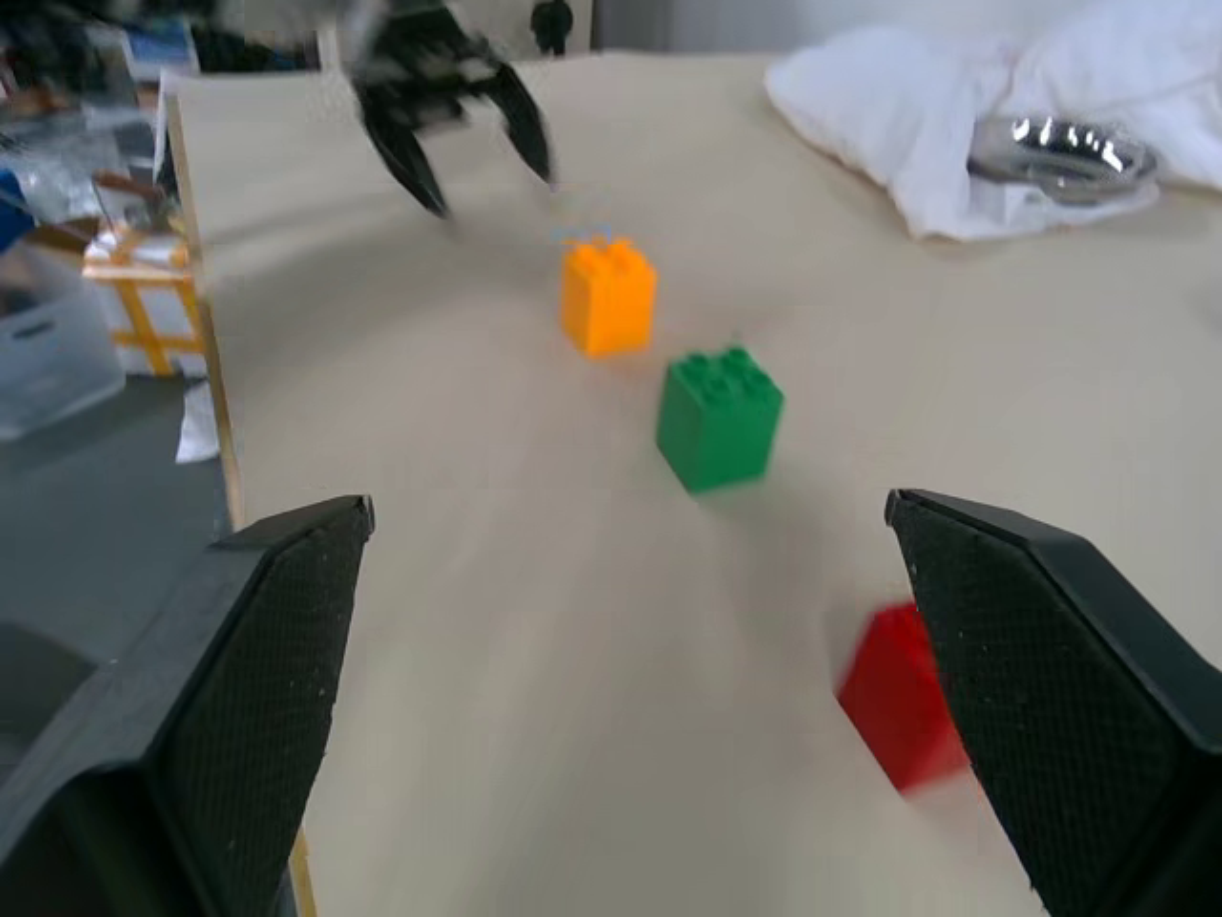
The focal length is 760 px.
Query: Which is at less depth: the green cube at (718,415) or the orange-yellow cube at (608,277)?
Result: The green cube
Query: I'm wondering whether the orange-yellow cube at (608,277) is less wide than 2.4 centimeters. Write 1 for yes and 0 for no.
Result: 0
